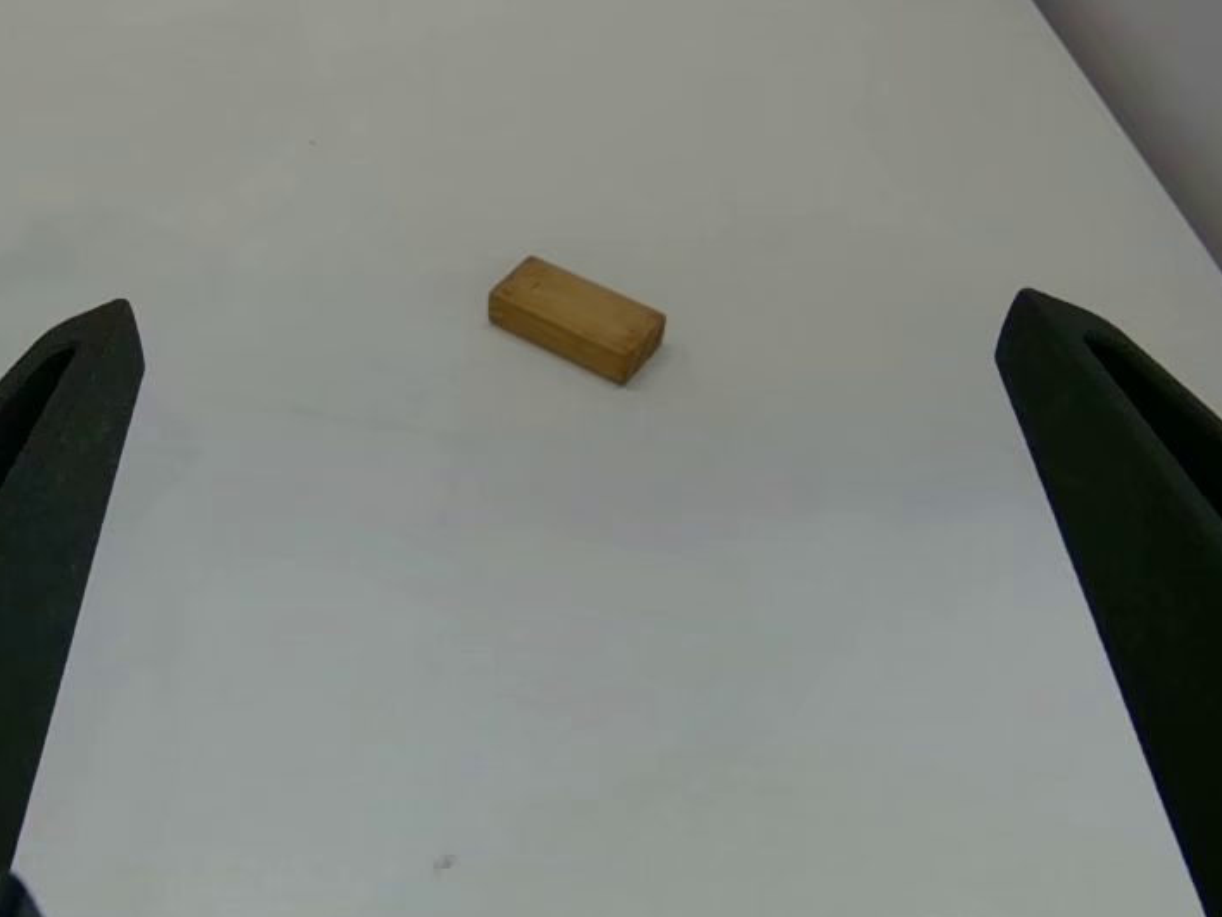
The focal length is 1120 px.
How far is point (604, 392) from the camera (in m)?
0.395
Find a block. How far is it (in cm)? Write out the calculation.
Pixel: (565, 313)
Opposite edges: (500, 282), (650, 353)
Span in pixels = √((650 - 500)² + (353 - 282)²) = 166 px
Physical span ≈ 6.1 cm
Distance = focal length × physical span / span in pixels = 1120 × 6.1 / 166 = 41.2 cm
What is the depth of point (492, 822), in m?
0.282
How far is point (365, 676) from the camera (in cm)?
31.3
